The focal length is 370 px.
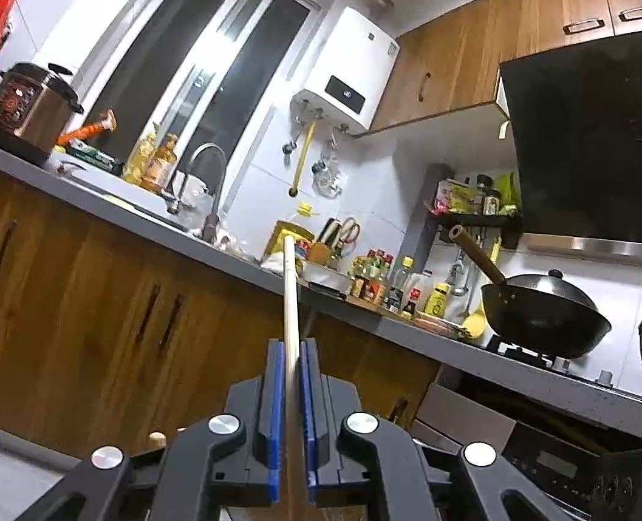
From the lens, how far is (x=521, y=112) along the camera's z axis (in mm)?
1022

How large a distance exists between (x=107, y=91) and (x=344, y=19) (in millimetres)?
1129

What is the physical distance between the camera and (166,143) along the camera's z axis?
144.5 centimetres

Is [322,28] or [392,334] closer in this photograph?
[392,334]

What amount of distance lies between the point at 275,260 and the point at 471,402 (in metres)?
0.668

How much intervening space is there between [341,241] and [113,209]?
94.7cm

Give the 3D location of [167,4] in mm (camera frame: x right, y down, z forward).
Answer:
(-703, -1237, 1375)

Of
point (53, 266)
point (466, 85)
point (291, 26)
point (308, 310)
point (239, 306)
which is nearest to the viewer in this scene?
point (53, 266)

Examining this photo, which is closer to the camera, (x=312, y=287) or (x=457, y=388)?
(x=457, y=388)

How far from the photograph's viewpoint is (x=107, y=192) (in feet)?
3.916

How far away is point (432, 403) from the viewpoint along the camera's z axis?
0.634 m

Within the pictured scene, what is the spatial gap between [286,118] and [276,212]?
428 millimetres

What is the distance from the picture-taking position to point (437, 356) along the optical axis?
644 millimetres

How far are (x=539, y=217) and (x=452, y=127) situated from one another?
0.469 m

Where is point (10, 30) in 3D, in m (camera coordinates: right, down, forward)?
(-0.864, -0.670, 0.627)

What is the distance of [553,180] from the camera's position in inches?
39.33

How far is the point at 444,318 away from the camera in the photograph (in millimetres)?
1363

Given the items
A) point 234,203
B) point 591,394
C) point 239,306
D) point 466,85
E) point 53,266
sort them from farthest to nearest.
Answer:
1. point 234,203
2. point 466,85
3. point 239,306
4. point 53,266
5. point 591,394

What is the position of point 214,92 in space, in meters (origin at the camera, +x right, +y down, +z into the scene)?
(-0.483, -0.782, 1.562)

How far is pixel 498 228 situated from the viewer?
125.8 centimetres

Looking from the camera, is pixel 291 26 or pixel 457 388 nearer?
pixel 457 388

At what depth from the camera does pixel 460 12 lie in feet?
4.424

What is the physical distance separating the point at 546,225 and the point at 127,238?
48.70 inches
